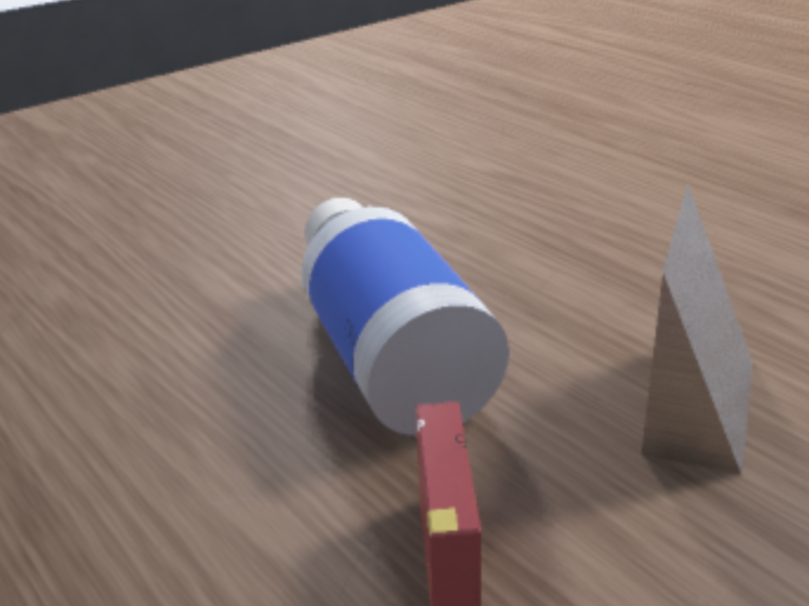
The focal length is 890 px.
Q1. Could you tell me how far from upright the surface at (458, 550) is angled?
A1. 0 degrees.

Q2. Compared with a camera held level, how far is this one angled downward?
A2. 32 degrees.

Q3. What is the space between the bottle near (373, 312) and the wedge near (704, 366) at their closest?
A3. 0.049m.

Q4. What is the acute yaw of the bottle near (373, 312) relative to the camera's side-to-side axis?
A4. 69 degrees.

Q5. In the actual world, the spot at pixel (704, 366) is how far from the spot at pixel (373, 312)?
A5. 0.109m.

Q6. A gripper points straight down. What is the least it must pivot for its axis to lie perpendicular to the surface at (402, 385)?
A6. 90 degrees.

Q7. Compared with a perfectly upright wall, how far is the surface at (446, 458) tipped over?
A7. 90 degrees.

